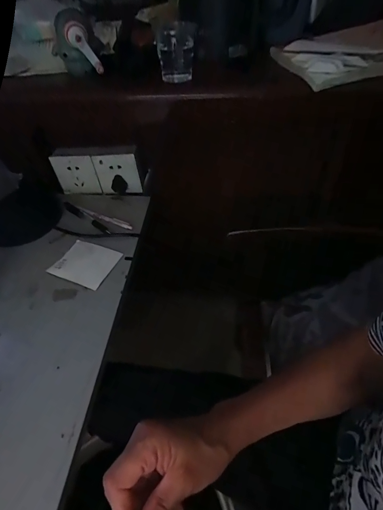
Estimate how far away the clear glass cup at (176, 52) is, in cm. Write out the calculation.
Edge pixels: (178, 21), (172, 83)
Real size ~ 9.2 cm
Apparent size = sqrt((178 - 172)**2 + (83 - 21)**2) = 62 px
Focal length ~ 310 px
Depth = focal length * real size / apparent size = 310 * 9.2 / 62 = 46.0 cm
